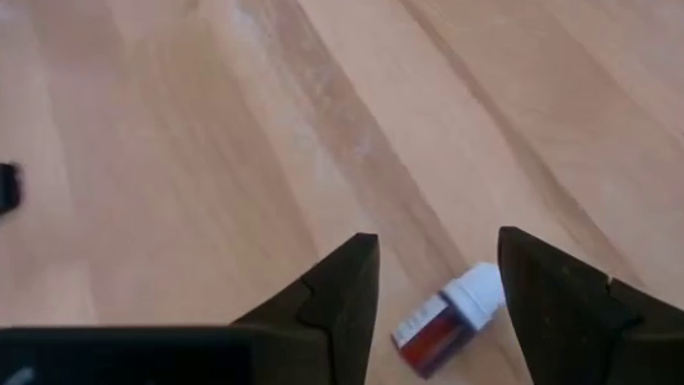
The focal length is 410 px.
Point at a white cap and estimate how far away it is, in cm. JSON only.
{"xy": [473, 291], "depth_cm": 13.2}
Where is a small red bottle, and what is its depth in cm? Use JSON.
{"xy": [454, 315], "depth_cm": 13.0}
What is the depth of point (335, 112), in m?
0.183
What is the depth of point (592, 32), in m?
0.179
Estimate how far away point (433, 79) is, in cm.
18.2
